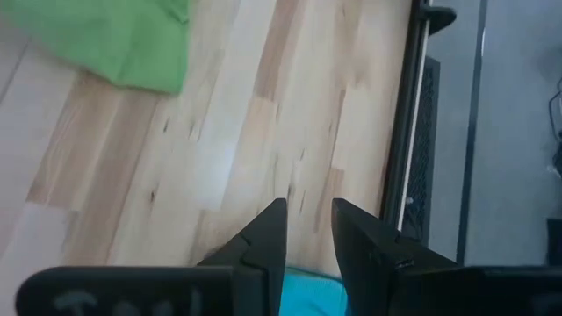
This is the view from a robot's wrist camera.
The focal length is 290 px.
the green cloth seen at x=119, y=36 forward offset from fingertips along the tool axis (inches)	9.1
sideways alignment to the green cloth (inches)	7.2 left
TCP vertical move in camera frame for the green cloth	up
